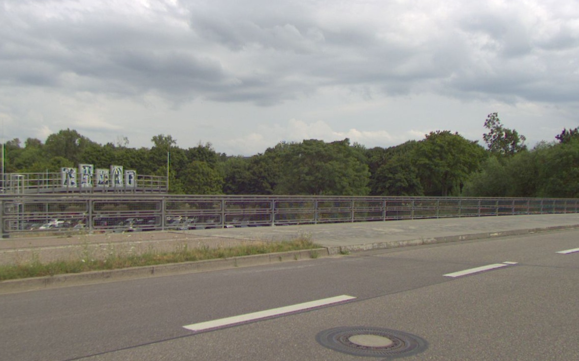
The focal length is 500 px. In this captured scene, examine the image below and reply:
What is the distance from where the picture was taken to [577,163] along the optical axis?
58.6 m

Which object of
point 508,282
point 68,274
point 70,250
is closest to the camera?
point 68,274

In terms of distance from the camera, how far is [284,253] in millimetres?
11626

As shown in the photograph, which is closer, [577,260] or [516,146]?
[577,260]

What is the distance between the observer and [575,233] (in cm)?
2073

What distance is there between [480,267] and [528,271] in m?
0.85

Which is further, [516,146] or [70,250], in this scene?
[516,146]

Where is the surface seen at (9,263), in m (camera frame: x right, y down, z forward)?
(-4.71, 1.36, 7.99)

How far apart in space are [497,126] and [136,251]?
75.6 meters

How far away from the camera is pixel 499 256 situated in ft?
41.4

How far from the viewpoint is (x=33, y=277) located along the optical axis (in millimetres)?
7566

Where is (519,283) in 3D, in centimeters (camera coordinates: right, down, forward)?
(380, 167, 894)

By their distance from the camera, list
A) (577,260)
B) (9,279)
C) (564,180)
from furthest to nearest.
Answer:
1. (564,180)
2. (577,260)
3. (9,279)

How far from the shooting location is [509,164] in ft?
220

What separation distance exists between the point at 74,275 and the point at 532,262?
9457 mm

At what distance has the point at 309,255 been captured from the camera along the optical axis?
12144mm

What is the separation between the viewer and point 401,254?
1292 centimetres

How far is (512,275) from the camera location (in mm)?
9874

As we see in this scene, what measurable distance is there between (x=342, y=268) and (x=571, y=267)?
186 inches

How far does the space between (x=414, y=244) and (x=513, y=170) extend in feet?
186

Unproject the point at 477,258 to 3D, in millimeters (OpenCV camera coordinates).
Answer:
(4323, 1758, 12365)

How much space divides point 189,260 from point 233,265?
3.34 feet

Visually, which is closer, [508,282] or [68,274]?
[68,274]
